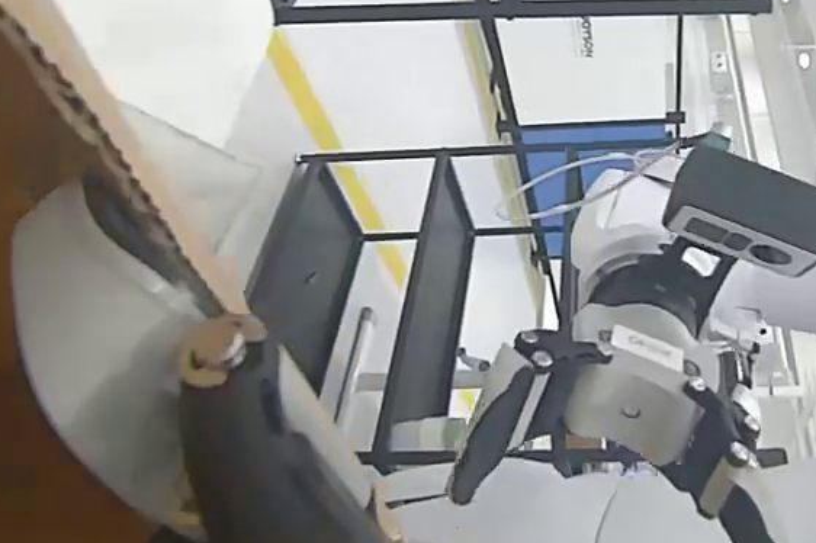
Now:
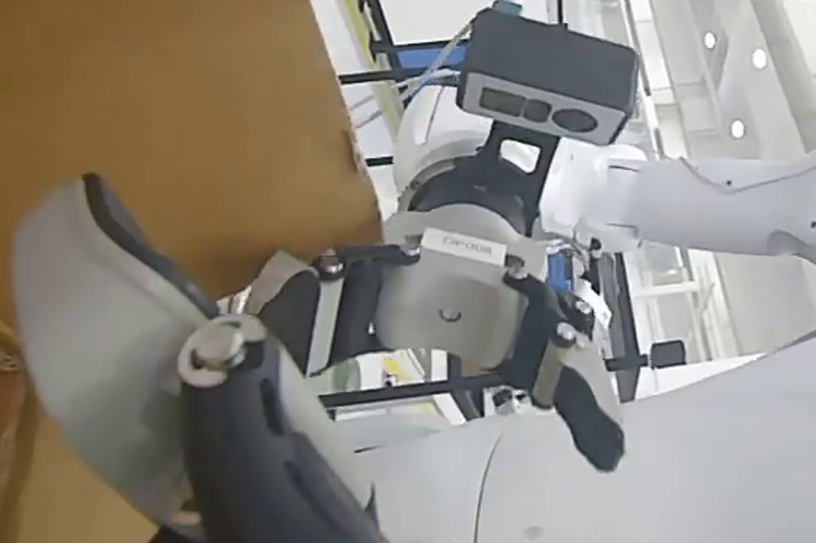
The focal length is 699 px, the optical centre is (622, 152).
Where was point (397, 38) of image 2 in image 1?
[521, 118]
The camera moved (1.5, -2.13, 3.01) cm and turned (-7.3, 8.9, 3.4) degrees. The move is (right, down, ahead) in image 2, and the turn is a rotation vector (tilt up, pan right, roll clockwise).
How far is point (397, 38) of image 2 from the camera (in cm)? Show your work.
In image 1: (521, 118)
Lens distortion: small
With the camera's turn undone = (521, 118) rotated by (7.3, -8.9, -3.4) degrees = (400, 34)
Parallax in y = 34 - 38 = -4 px, too small to triangulate
Depth: about 373.4 cm
